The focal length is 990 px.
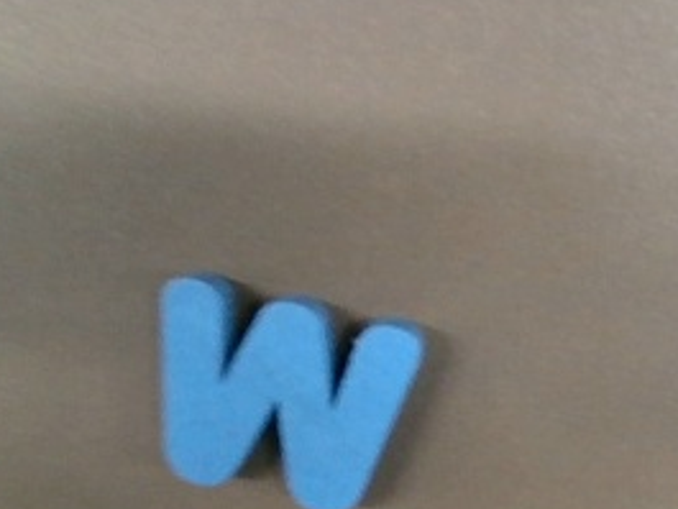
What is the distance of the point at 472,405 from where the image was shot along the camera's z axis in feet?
0.496

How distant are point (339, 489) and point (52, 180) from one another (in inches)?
2.51

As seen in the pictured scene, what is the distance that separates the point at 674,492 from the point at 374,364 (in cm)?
5.1

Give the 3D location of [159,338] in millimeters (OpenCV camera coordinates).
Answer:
(-27, 13, 158)

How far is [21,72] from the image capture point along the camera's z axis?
157 mm

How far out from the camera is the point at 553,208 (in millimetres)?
146

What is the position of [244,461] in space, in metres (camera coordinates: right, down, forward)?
(-0.014, 0.032, 0.153)

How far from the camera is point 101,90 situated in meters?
0.155

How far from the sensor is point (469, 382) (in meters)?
0.151

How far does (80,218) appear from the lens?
158 millimetres

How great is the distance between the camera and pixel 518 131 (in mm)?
145

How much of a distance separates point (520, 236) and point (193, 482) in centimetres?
6.5

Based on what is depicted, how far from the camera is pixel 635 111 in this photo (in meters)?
0.142

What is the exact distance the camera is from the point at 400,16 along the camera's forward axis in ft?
0.480

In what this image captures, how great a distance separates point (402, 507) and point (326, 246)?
0.141 feet

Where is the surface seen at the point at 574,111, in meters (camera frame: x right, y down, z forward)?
(0.034, -0.021, 0.143)

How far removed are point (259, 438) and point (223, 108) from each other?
5.0 cm

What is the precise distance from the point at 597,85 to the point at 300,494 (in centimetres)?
7.5
